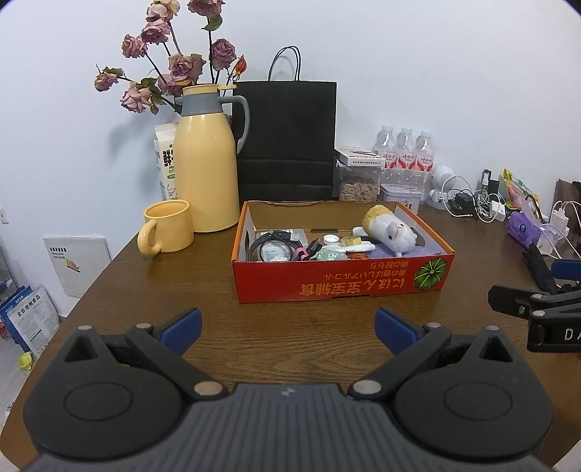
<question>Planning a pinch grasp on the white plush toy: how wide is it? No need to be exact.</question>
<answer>49 mm</answer>
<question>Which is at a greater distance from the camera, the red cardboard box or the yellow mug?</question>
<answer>the yellow mug</answer>
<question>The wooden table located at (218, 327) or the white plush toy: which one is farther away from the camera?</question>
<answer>the white plush toy</answer>
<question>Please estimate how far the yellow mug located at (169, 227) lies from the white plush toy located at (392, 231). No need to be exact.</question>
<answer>381 mm</answer>
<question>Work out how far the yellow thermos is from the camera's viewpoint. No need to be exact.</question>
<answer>504 mm</answer>
